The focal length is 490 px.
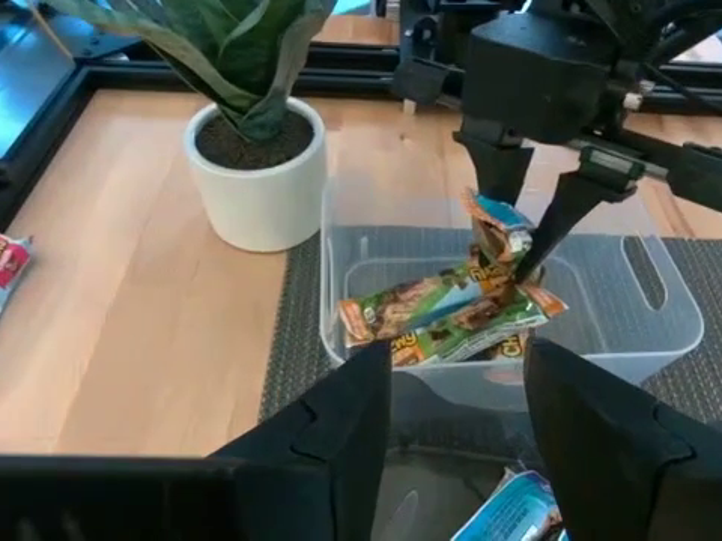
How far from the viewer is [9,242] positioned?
347mm

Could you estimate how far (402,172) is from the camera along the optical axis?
0.424m

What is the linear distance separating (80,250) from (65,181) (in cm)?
8.2

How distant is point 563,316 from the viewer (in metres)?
0.326

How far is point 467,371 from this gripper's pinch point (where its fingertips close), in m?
0.126

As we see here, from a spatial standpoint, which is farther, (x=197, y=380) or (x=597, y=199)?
(x=197, y=380)

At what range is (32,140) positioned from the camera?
41.6 cm

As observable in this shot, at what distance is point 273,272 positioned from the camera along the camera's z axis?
35.7 centimetres

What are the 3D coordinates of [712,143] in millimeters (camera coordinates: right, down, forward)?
(349, -127, 455)

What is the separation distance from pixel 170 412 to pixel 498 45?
0.261 m

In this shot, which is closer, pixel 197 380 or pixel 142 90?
pixel 197 380

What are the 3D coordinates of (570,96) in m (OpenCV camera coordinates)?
(0.079, -0.066, 0.178)

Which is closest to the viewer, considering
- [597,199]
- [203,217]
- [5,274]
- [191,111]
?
[597,199]

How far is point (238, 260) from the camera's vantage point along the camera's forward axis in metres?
0.364

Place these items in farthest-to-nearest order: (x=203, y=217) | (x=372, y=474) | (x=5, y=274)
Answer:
(x=203, y=217)
(x=5, y=274)
(x=372, y=474)

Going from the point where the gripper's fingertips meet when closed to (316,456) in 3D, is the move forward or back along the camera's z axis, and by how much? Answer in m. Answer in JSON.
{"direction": "back", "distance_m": 0.049}

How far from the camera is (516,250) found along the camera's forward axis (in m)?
0.269

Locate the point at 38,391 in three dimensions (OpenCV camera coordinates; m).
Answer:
(-0.191, 0.072, 0.302)

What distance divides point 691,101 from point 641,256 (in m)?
0.231

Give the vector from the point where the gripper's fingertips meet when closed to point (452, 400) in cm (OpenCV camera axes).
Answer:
(2.8, 4.7, 13.8)

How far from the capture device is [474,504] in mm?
256

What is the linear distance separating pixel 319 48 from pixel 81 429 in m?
0.401

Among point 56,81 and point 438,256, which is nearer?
point 438,256

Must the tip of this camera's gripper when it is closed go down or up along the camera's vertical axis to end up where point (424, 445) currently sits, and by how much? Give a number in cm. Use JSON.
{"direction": "down", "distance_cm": 7.8}

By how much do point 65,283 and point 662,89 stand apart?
56.4 centimetres

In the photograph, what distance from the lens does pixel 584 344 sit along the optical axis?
31.5cm

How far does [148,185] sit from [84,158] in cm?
6.9
